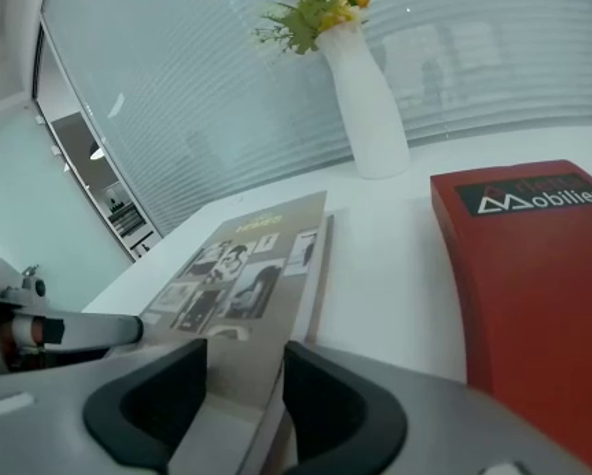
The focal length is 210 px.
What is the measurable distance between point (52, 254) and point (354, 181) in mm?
2068

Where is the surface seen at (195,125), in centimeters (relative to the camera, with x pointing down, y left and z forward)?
(-35.8, 30.0, 54.9)

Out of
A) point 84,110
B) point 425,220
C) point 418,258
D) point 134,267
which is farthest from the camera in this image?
point 84,110

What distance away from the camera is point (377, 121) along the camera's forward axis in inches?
11.31

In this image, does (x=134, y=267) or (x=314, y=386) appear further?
(x=134, y=267)

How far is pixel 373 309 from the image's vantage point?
148mm

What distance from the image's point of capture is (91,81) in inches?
20.15

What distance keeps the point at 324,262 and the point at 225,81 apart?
538 millimetres

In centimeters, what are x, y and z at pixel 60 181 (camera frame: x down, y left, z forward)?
(-49.8, 192.7, 100.3)

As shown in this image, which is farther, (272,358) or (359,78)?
(359,78)

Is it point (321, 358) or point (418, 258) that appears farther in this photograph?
point (418, 258)

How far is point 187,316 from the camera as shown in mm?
132

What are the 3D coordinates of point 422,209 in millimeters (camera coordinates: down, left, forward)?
(-31, -143, 225)

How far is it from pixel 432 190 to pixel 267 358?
8.57 inches

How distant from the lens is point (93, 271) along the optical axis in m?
1.22

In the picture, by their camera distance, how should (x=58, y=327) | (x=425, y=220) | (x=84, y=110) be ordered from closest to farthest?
(x=58, y=327) → (x=425, y=220) → (x=84, y=110)

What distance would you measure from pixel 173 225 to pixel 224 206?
530 mm

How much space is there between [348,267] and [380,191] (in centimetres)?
15.4

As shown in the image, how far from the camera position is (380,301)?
0.15 m

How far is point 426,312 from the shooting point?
0.428ft

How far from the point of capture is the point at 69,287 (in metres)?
1.01

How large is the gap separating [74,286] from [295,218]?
6.595 ft

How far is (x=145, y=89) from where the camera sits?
50.4 centimetres
